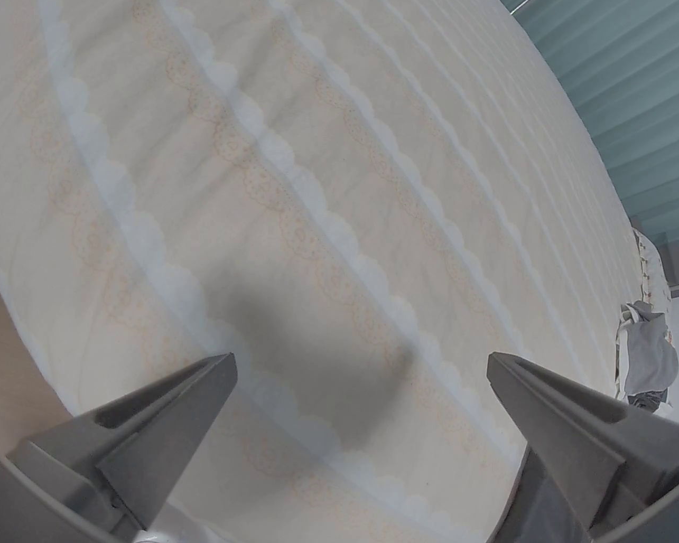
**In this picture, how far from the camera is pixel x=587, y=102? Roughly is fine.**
869 millimetres

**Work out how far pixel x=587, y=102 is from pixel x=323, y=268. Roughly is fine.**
1649 millimetres

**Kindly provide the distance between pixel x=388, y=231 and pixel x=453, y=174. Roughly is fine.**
90 millimetres

